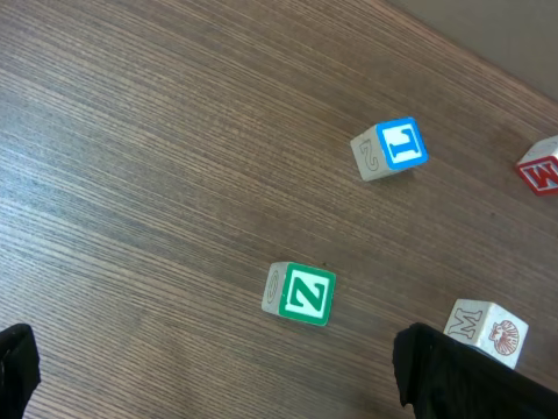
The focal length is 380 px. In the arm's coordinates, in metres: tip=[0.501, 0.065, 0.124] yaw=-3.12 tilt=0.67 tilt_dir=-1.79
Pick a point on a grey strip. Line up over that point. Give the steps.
Grey strip: at (548, 35)
Where the gripper would land: (179, 309)
Error right in the picture: about 0.255 m
Error up in the picture: about 0.192 m
Picture right, in the arm's axes = (cos(yaw), sin(yaw)) = (cos(-3.12), sin(-3.12)) = (-1.000, -0.022)
Picture up, in the arm's axes = (-sin(yaw), cos(yaw)) = (0.022, -1.000)
Move = error right * picture right + error up * picture up = 0.255 * (-1.000, -0.022) + 0.192 * (0.022, -1.000) = (-0.251, -0.198) m
Goal = tip + move = (0.501, 0.065) + (-0.251, -0.198) = (0.250, -0.133) m
Distance to move = sqrt((-0.251)^2 + (-0.198)^2) = 0.320 m
Lined up to begin with (within 0.02 m)? 0.320 >= 0.02, so no
